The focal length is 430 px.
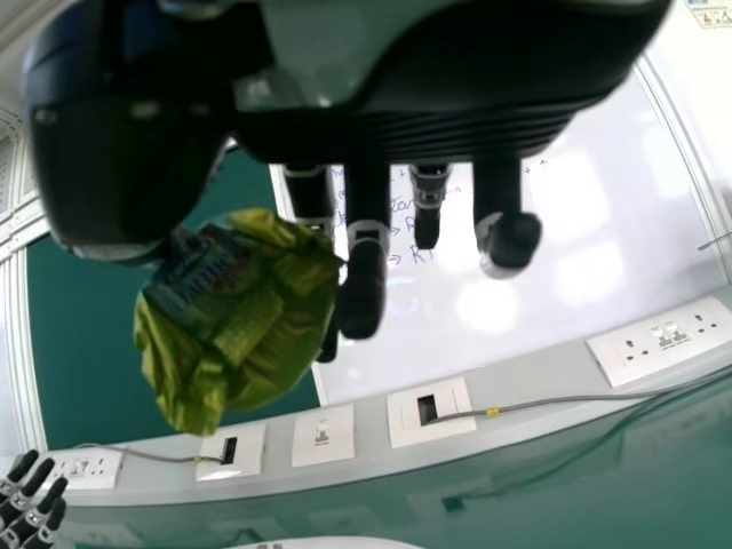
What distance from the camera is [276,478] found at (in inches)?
19.70

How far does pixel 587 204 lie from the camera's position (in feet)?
1.969

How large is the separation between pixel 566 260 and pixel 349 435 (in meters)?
0.387

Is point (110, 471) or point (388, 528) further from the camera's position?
point (110, 471)

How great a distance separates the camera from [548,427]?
46.3cm

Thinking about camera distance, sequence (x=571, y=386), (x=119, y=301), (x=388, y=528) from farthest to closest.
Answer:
(x=119, y=301) > (x=571, y=386) > (x=388, y=528)

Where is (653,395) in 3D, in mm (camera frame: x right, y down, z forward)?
(314, 143, 449)

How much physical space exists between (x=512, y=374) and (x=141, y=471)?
569 mm

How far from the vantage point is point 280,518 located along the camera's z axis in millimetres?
440

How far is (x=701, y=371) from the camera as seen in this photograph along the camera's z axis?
44.4 cm

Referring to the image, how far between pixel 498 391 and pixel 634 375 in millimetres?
169

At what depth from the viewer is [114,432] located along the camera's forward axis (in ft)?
2.111

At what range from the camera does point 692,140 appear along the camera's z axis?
1.951ft

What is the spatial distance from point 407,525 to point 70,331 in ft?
2.273

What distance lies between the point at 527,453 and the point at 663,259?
37.3 centimetres

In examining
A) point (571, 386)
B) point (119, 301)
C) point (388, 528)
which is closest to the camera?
point (388, 528)

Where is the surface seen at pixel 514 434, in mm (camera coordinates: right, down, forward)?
(143, 183, 466)

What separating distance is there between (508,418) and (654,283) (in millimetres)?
316

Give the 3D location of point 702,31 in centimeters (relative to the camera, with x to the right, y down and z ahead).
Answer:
(58.9, -46.0, 60.0)

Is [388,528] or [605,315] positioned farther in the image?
[605,315]

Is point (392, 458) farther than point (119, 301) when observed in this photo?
No

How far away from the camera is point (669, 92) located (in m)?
0.604

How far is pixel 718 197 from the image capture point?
57.8 centimetres
